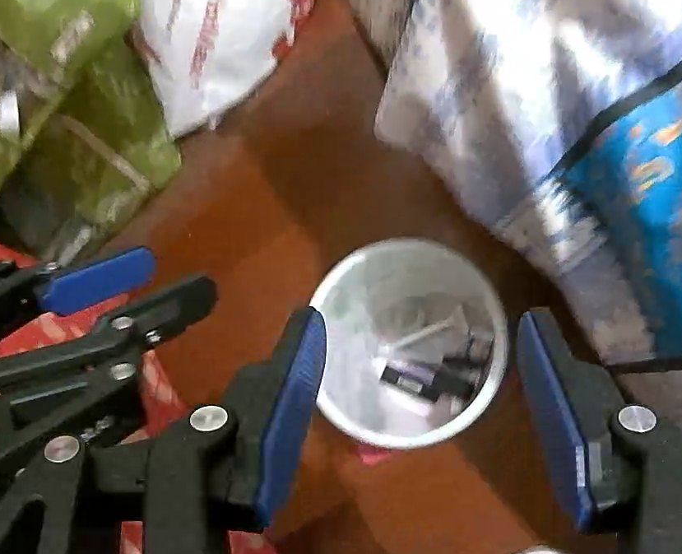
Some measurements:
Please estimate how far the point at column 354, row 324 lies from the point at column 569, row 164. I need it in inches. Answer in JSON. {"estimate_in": 14.3}
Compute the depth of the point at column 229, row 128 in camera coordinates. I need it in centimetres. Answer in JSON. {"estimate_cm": 80.4}
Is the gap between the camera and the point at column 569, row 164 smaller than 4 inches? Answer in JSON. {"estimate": false}
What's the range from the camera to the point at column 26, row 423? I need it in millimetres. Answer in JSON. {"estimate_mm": 103}
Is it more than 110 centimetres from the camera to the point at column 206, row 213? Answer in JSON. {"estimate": false}
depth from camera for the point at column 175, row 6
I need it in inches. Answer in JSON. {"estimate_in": 26.0}
